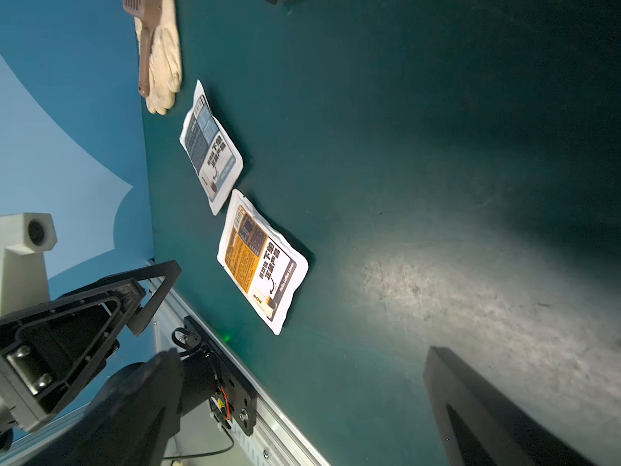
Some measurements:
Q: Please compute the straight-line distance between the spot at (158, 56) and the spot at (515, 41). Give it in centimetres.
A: From the spot at (158, 56) to the spot at (515, 41) it is 41.4cm.
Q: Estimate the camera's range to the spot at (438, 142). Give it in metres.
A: The distance from the camera to the spot at (438, 142) is 0.152m.
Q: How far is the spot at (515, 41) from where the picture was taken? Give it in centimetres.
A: From the viewpoint of this photo, the spot at (515, 41) is 12.3cm away.
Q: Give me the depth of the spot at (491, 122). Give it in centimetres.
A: Looking through the camera, the spot at (491, 122) is about 13.5cm away.
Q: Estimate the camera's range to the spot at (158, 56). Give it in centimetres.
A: The range from the camera to the spot at (158, 56) is 34.9cm.
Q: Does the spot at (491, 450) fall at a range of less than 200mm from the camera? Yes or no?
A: Yes
